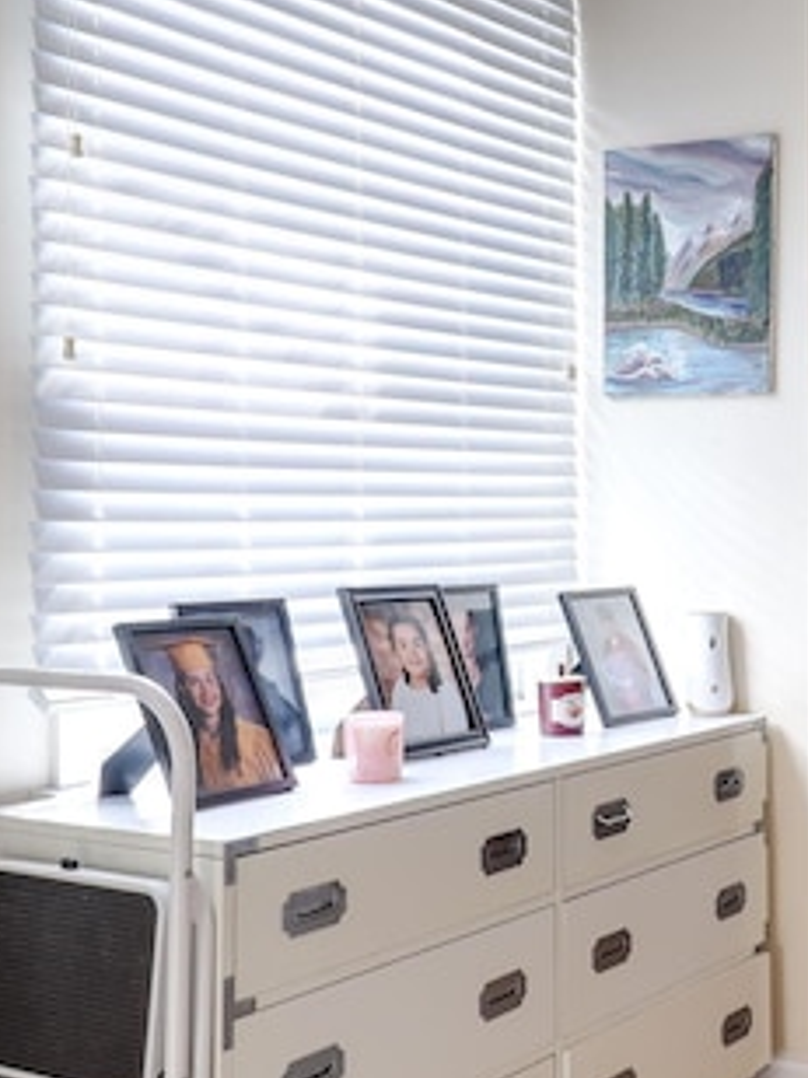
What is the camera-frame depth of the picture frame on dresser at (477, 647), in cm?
304.9
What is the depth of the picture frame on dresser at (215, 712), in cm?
234.8
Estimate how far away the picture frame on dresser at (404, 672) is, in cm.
278.9
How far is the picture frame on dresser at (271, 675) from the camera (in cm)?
256.1
